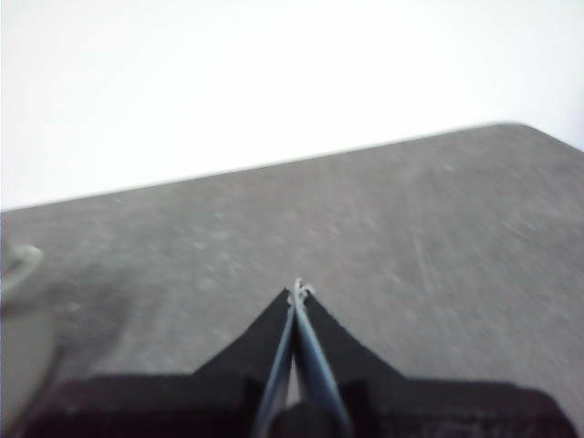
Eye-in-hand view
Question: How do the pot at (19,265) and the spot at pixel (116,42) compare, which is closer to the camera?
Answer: The pot at (19,265)

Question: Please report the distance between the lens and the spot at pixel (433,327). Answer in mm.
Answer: Roughly 354 mm

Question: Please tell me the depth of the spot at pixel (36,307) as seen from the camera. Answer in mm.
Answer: Roughly 341 mm

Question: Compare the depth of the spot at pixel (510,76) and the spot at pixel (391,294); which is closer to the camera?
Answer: The spot at pixel (391,294)

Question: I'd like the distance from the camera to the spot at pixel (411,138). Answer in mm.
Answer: Roughly 771 mm

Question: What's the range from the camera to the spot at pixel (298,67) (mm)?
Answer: Roughly 698 mm

